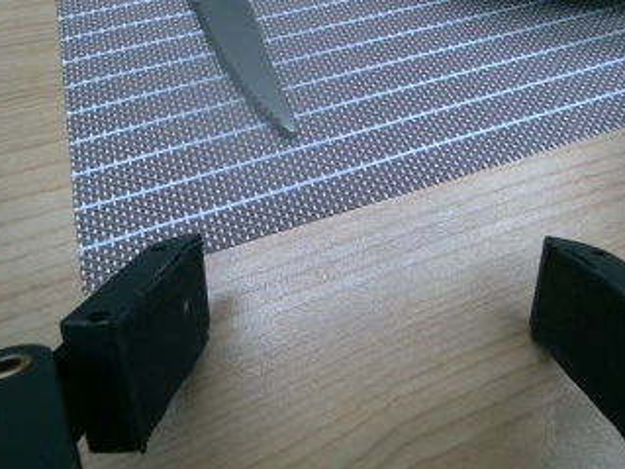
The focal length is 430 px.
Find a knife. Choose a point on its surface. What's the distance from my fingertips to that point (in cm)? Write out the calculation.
Where the fingertips would meet: at (366, 264), depth ≈ 11.4 cm
Knife: at (236, 42), depth ≈ 14.6 cm
Ahead = object depth - fingertip depth = 14.6 - 11.4 = 3.2 cm
Right of the fingertips ≈ -4.2 cm
Down from the fingertips ≈ -7.5 cm
Total distance = √(ahead² + right² + down²) = √(3.2² + (-4.2)² + (-7.5)²) = 9.2 cm
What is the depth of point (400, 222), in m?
0.114
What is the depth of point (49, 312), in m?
0.102
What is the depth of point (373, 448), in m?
0.088
